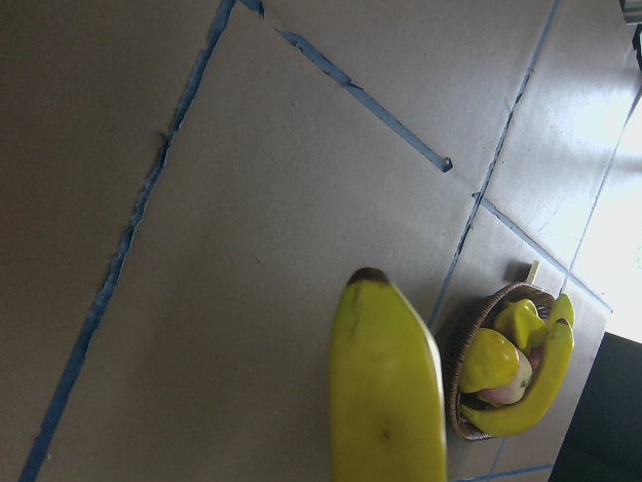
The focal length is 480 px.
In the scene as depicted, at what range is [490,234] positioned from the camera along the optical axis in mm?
636

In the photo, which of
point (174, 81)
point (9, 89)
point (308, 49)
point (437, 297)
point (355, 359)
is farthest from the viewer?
point (437, 297)

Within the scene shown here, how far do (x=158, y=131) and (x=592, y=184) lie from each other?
80.7 centimetres

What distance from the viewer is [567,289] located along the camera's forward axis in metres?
0.902

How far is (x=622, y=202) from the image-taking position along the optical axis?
1.006 m

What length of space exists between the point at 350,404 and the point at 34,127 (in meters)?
0.229

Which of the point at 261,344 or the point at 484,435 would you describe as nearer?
the point at 261,344

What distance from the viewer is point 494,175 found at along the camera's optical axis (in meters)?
0.606

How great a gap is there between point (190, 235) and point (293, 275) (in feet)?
0.351

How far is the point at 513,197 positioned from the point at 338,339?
58.5 cm

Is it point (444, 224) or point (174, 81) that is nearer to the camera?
point (174, 81)

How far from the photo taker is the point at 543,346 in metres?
0.649

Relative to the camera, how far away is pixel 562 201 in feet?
2.551

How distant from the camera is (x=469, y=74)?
0.516 metres

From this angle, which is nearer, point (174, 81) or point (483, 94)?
point (174, 81)

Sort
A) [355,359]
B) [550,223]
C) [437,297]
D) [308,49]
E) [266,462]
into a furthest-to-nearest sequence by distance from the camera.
[550,223], [437,297], [266,462], [308,49], [355,359]

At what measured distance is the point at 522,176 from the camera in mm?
657

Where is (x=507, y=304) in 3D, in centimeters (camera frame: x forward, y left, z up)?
(66.1, -25.9, -8.8)

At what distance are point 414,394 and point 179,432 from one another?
0.293 metres

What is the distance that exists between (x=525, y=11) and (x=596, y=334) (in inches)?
33.39

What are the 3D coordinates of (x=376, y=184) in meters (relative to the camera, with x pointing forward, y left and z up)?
(0.456, -0.053, 0.054)

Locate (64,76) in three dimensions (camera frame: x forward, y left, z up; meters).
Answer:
(0.259, 0.139, 0.089)

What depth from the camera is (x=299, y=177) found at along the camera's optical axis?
388mm
